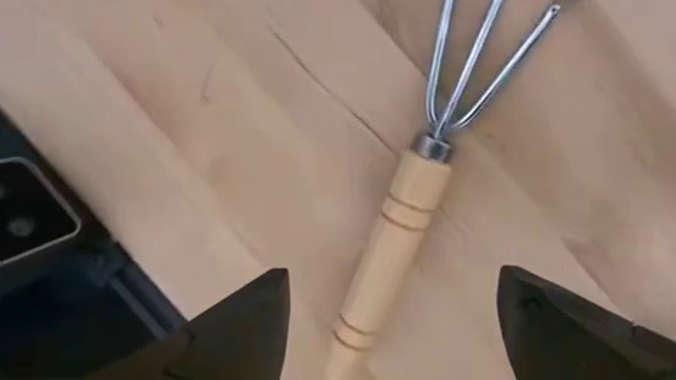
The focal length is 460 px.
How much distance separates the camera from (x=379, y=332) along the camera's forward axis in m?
0.189

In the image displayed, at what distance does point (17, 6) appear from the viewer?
0.202 meters

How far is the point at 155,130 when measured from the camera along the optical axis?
0.197 m

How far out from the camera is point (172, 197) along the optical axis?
20.3cm

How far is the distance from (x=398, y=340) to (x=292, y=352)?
0.162ft

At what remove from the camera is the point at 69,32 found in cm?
19.7

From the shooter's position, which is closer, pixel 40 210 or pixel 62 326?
pixel 40 210

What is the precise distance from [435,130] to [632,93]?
0.062 meters

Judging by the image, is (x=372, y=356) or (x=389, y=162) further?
(x=372, y=356)

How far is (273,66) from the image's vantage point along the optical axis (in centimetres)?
17.4

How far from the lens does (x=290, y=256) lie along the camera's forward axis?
19.2cm

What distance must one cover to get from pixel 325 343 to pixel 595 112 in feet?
0.450

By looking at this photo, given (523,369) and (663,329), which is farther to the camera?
(663,329)

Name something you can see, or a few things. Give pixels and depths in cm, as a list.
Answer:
- rake (450, 133): 16.0 cm

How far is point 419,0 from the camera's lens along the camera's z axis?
0.153 meters

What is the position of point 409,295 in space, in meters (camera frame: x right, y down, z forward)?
(0.028, 0.042, 0.181)

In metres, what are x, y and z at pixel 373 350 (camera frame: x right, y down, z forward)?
(0.015, 0.068, 0.192)

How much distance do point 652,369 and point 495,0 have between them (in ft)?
0.397
